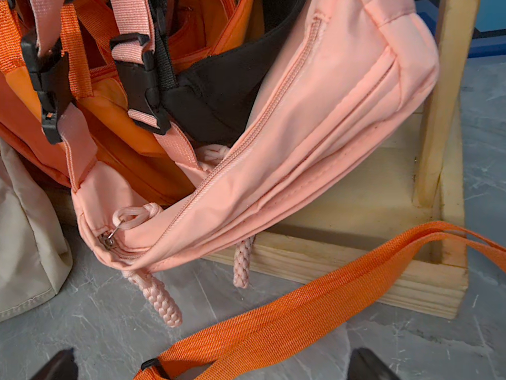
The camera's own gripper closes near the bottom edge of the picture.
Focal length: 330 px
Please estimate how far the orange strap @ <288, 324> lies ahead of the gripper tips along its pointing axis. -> approximately 12.8 centimetres
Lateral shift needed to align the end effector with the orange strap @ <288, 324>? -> right by 5.8 centimetres
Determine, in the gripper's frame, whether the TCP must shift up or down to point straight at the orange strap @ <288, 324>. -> down
